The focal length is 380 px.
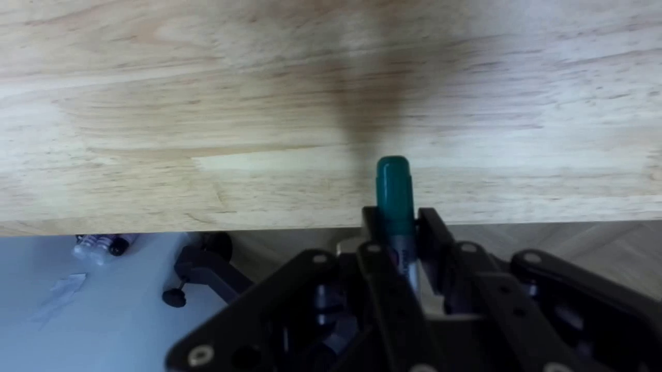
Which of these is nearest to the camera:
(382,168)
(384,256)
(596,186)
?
(384,256)

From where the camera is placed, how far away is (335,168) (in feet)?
0.779

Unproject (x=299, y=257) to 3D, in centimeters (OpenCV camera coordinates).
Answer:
(-1.1, 2.2, 12.1)

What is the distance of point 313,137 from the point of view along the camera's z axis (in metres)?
0.225

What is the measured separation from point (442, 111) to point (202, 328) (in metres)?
0.159

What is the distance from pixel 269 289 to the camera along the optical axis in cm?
10.4

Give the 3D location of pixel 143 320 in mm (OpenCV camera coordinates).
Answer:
(-600, 419, 1202)

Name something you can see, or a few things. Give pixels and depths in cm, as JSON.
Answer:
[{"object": "marker", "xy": [395, 193], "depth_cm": 16.1}]

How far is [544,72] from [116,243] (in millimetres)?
1463

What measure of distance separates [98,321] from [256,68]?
4.211ft

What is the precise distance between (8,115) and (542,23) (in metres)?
0.322

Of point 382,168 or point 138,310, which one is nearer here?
point 382,168

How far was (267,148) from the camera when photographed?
23.6 cm

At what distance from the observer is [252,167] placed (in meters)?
0.249

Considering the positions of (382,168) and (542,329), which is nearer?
(542,329)

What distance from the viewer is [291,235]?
1.368 m

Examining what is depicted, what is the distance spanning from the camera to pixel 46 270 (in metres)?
1.300

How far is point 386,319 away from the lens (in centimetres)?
8.6
